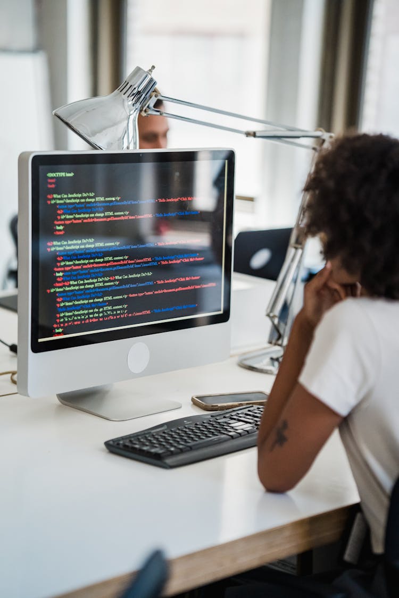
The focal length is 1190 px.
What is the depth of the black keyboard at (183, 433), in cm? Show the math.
Edges: (107, 451), (263, 412)
Actual span parallel to the image plane ≈ 26.3 cm
Span in the image = √((263 - 107)² + (451 - 412)²) = 161 px
Depth = focal length × actual span / span in the image = 1190 × 26.3 / 161 = 194.4 cm
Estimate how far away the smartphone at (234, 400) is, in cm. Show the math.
Edges: (192, 404), (267, 398)
Actual span parallel to the image plane ≈ 13.7 cm
Span in the image = √((267 - 192)² + (404 - 398)²) = 75 px
Depth = focal length × actual span / span in the image = 1190 × 13.7 / 75 = 217.4 cm
